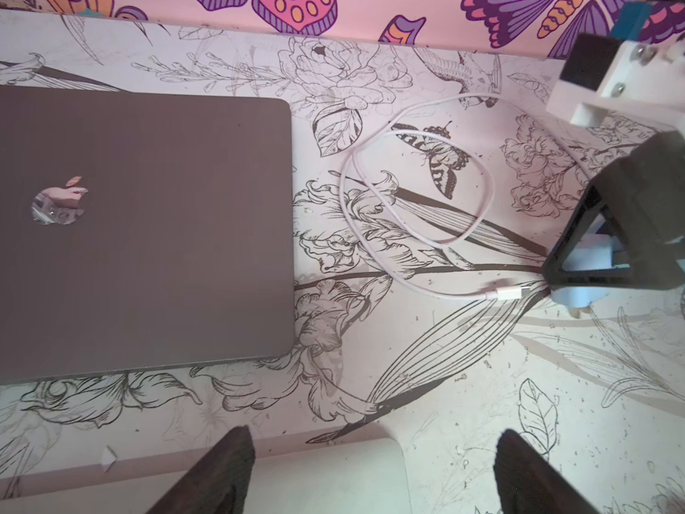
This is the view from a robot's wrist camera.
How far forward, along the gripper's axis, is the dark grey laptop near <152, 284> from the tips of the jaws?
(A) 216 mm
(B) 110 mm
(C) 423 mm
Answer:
(B)
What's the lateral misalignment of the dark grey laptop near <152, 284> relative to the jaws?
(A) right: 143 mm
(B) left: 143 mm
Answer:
(B)
